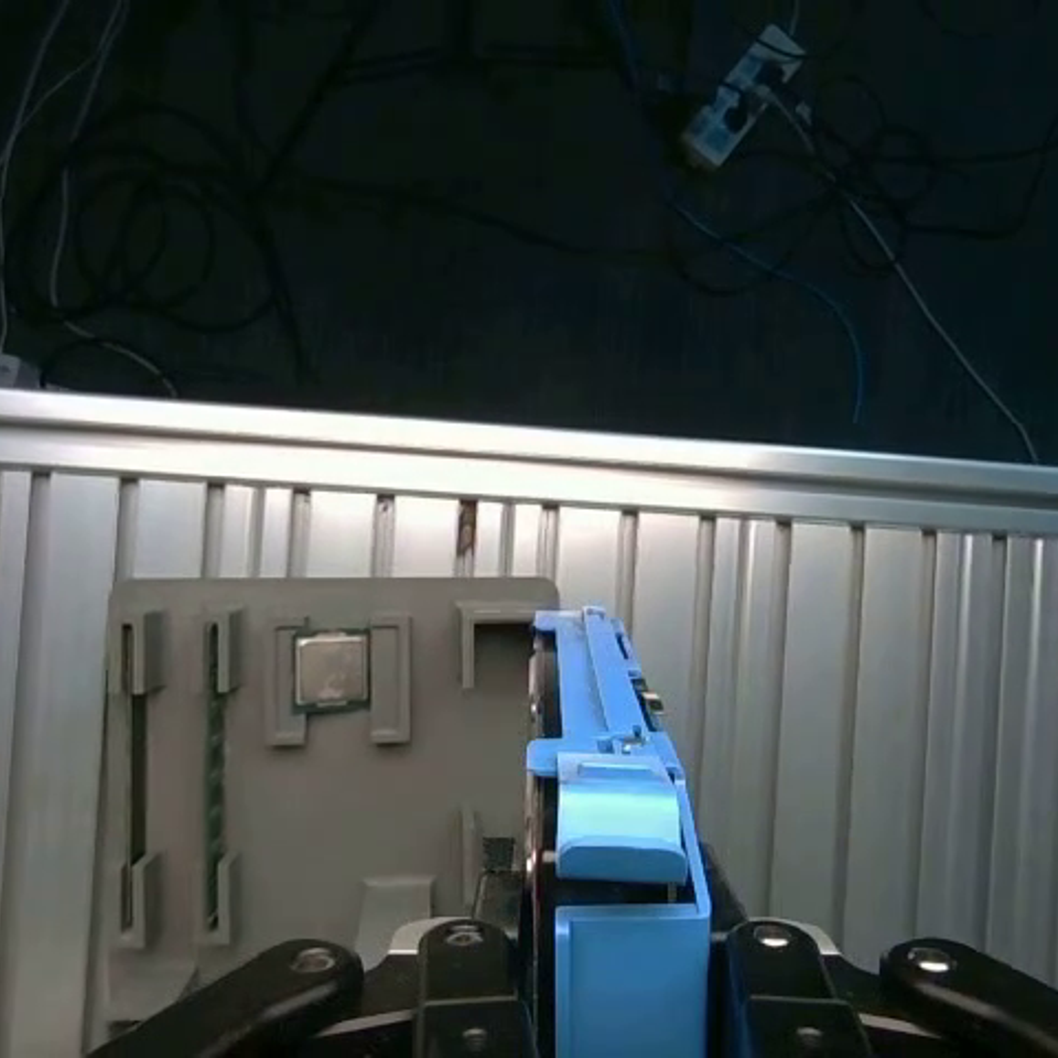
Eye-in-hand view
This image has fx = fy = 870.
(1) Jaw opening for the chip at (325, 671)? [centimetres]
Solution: 3.4 centimetres
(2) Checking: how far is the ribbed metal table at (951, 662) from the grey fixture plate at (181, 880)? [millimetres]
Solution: 393 millimetres
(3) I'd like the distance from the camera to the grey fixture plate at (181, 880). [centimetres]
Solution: 39.5 centimetres
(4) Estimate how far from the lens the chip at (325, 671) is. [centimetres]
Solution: 40.1 centimetres
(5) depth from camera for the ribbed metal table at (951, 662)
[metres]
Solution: 0.454 metres
